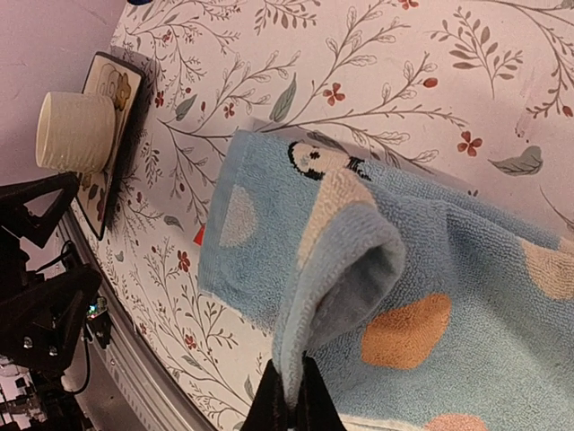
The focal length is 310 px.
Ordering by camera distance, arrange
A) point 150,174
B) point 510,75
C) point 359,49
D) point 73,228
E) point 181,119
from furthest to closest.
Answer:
point 73,228 > point 150,174 > point 181,119 > point 359,49 > point 510,75

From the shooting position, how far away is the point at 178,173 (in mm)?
257

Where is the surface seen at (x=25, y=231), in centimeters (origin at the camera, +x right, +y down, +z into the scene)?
(-21.3, 1.4, 18.4)

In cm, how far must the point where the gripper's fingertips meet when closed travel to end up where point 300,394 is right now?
2.2

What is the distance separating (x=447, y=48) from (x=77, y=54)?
1.833 feet

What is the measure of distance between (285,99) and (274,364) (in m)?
0.161

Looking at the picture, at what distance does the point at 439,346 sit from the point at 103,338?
0.439 meters

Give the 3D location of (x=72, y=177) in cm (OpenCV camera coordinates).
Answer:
(-16.3, -2.7, 19.0)

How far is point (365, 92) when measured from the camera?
0.529 ft

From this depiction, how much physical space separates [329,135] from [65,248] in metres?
0.521

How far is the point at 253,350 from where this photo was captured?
214mm

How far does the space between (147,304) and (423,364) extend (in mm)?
280

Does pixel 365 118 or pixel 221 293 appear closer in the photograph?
pixel 365 118

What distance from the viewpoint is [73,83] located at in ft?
1.378

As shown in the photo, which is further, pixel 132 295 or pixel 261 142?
pixel 132 295

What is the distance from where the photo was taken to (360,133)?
16.4 centimetres

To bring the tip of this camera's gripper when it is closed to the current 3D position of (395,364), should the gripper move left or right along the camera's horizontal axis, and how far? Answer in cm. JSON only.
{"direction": "right", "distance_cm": 4.9}

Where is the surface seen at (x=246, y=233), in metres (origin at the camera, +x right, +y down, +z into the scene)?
(-0.027, 0.012, 0.195)

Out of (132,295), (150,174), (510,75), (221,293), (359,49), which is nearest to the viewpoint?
(510,75)

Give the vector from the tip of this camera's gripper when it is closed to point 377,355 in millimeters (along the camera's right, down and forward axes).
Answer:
(40, 14, 35)

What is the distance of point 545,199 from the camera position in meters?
0.110

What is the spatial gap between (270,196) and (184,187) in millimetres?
106

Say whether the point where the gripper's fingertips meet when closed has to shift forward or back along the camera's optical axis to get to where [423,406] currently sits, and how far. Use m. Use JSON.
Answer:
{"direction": "forward", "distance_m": 0.030}

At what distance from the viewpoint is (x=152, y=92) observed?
286 mm

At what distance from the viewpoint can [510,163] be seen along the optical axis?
0.392ft

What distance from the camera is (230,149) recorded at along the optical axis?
0.644 ft
